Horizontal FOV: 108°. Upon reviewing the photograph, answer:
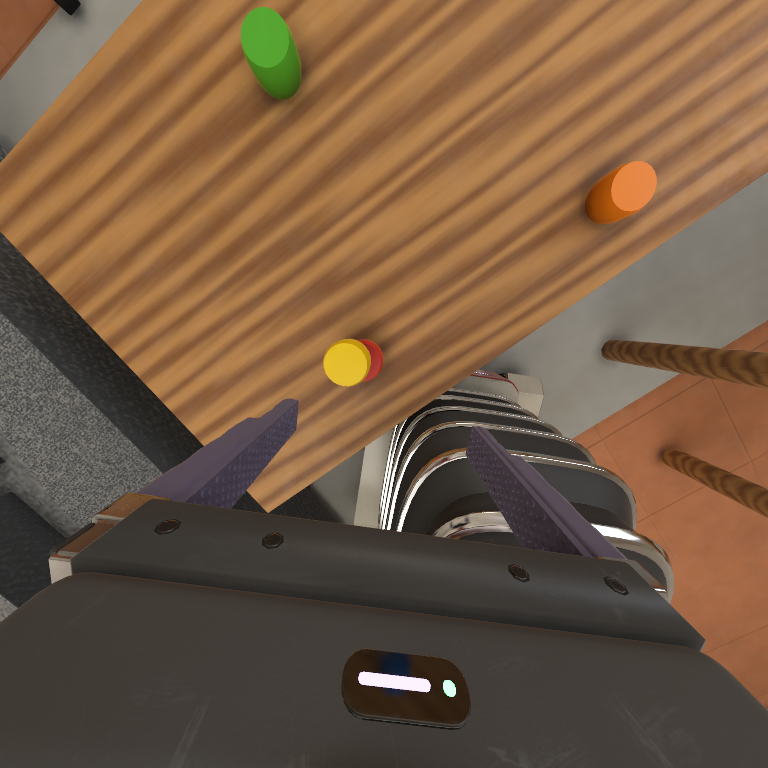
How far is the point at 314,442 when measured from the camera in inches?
20.85

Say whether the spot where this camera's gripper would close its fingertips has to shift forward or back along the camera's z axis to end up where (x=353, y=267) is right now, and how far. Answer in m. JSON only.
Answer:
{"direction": "forward", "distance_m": 0.252}

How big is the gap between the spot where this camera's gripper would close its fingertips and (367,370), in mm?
197

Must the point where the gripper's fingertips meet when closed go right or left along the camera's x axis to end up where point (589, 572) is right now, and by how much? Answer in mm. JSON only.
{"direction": "right", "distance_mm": 52}

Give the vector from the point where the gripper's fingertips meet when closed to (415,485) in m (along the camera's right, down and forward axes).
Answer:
(0.045, 0.113, 0.189)

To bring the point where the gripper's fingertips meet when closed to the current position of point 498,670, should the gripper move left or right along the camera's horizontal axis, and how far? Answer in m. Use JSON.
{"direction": "right", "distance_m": 0.019}

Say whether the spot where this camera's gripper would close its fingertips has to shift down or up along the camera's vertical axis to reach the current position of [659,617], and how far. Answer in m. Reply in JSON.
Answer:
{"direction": "down", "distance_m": 0.018}

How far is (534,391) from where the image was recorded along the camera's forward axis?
814 millimetres

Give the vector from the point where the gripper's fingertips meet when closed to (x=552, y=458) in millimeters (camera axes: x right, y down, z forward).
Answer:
(237, 72, 180)

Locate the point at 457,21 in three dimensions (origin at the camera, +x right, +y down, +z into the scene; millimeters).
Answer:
(103, -506, 383)

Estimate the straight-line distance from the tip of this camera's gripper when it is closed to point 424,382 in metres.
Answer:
0.306

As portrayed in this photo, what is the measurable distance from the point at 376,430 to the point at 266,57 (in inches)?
21.74

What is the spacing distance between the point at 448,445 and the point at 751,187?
122.9 cm

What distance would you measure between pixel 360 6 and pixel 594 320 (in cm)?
93.3

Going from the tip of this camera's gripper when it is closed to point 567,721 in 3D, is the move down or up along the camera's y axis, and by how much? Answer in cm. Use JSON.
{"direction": "down", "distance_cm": 1.6}

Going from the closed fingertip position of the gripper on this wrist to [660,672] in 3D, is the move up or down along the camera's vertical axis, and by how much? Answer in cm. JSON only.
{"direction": "down", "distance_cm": 1.8}

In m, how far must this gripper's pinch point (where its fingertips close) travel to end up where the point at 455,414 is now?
0.356

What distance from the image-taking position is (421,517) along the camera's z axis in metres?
0.382

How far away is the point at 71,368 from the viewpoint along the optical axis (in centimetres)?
55.4

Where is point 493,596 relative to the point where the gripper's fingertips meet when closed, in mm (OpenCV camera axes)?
(23, 12, -147)
